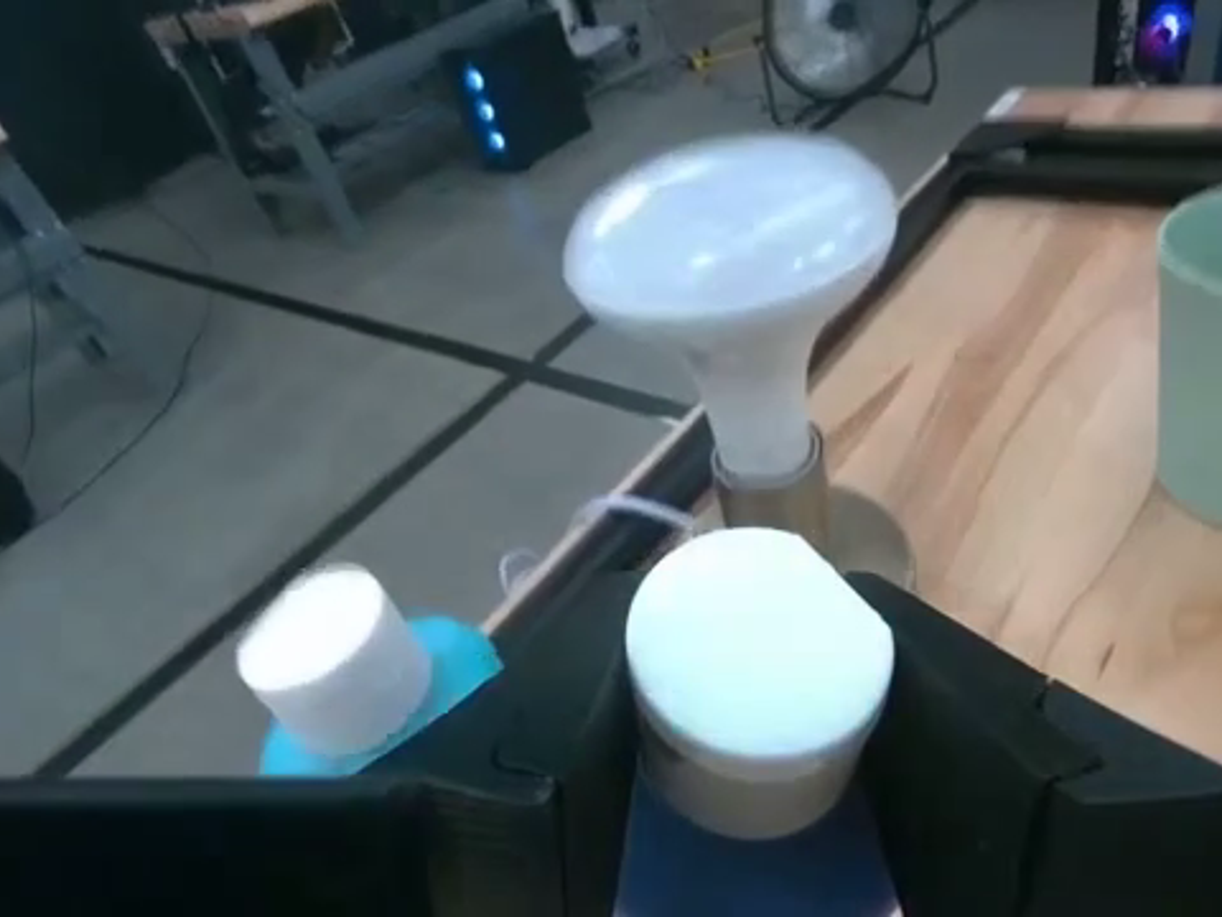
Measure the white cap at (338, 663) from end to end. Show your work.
True span ~ 3.2 cm
Endpoints: (280, 596), (395, 729)
Span in pixels = sqrt((395 - 280)**2 + (729 - 596)**2) = 176 px
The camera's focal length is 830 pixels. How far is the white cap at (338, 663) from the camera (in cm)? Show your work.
Distance = focal length * true span / span in pixels = 830 * 3.2 / 176 = 15.1 cm
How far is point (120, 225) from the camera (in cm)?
408.0
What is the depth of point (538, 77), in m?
3.28
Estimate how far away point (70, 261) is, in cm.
239.3
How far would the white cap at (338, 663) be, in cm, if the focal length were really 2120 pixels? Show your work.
Distance = focal length * true span / span in pixels = 2120 * 3.2 / 176 = 38.5 cm
